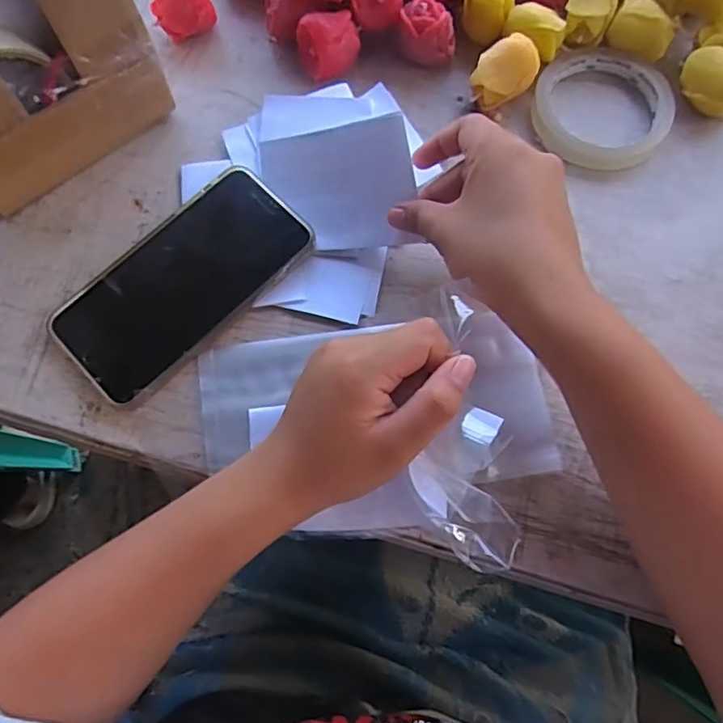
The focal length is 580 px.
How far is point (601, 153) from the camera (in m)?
0.389
